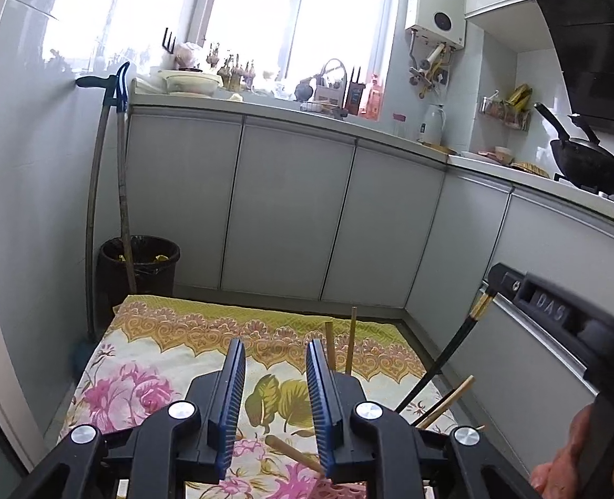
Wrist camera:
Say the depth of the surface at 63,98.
Close to 49.1 centimeters.
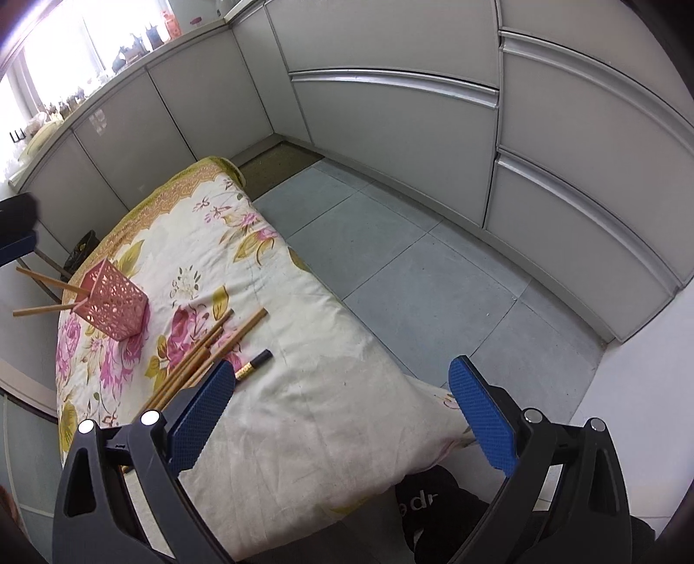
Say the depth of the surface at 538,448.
Close to 4.8 centimeters.
